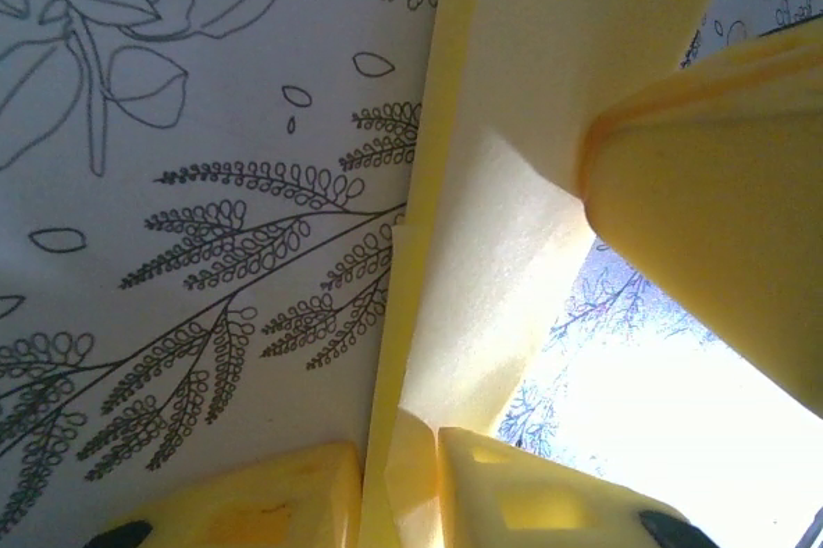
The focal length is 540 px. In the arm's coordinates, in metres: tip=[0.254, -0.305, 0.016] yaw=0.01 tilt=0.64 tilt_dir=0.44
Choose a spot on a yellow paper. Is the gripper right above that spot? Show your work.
Yellow paper: at (490, 271)
Going straight down, the gripper lands at: (393, 456)
Gap right in the picture ≈ 0.018 m
Gap up in the picture ≈ 0.031 m
Picture right, in the arm's axes = (cos(yaw), sin(yaw)) = (cos(0.01), sin(0.01)) = (1.000, 0.010)
Picture up, in the arm's axes = (-sin(yaw), cos(yaw)) = (-0.010, 1.000)
Move = gap right × picture right + gap up × picture up = 0.018 × (1.000, 0.010) + 0.031 × (-0.010, 1.000) = (0.018, 0.031) m
New position = tip + move = (0.254, -0.305) + (0.018, 0.031) = (0.272, -0.274) m
Length of the move = √(0.018² + 0.031²) = 0.036 m
Lined up (within 0.02 m)? 0.036 ≥ 0.02, so no
